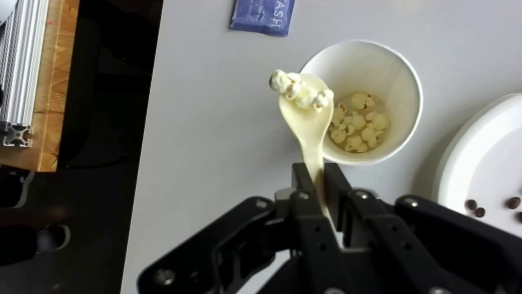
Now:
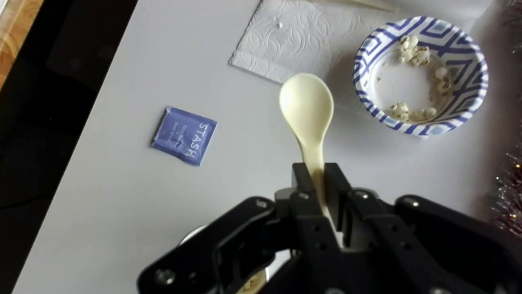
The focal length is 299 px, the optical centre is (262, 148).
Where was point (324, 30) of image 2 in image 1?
out of view
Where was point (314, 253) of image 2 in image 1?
on the gripper
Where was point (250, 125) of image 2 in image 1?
out of view
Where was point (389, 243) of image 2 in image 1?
on the gripper
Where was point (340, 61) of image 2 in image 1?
out of view
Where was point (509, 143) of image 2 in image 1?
out of view
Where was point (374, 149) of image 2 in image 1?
out of view
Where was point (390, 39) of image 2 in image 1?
out of view
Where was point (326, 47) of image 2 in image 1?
out of view
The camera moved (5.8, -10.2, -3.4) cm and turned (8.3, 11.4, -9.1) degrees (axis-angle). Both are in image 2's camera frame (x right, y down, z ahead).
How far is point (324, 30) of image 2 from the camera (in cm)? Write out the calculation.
Same point in image 1: out of view, so can't triangulate
Depth ~ 41.6 cm
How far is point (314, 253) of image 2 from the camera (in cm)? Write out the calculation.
Same point in image 1: it moves with the camera, so can't triangulate
Depth ~ 8.6 cm
